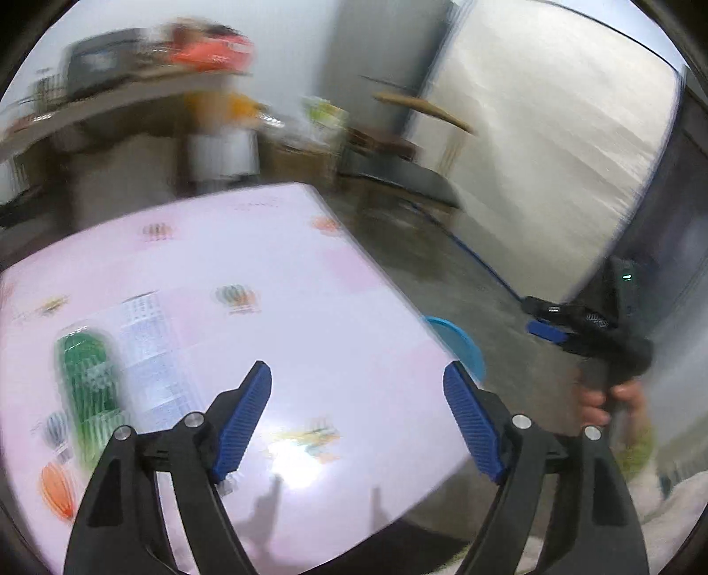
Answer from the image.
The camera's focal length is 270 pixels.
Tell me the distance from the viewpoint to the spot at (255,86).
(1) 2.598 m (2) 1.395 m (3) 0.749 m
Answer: (2)
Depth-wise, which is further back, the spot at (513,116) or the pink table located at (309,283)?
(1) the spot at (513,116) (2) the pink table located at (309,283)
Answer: (1)
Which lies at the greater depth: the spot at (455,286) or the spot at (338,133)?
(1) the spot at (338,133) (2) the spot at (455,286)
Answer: (1)
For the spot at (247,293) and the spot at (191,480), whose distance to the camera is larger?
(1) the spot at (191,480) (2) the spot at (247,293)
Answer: (2)
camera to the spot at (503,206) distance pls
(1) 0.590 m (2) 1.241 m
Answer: (2)
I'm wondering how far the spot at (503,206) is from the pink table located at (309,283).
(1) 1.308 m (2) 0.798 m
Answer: (1)
